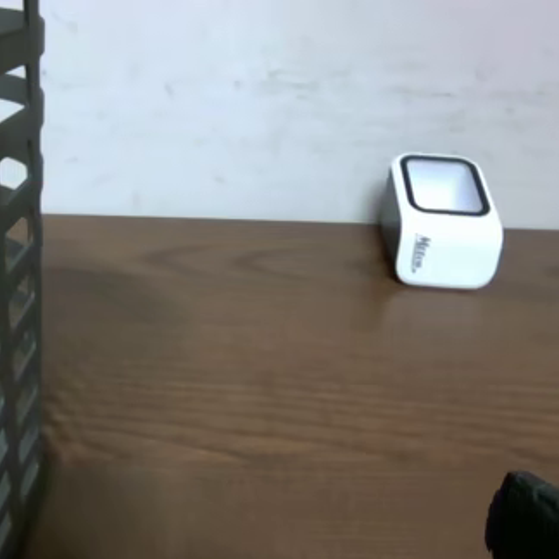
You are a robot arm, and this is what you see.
Q1. Advance the TCP 200 mm along its approach direction: would it remain short of the white barcode scanner near column 439, row 219? Return JSON.
A1. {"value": true}

Q2. Sideways move to line up with the white barcode scanner near column 439, row 219, please. I need it in mm. Return JSON. Positive means right.
A2. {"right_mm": 200}

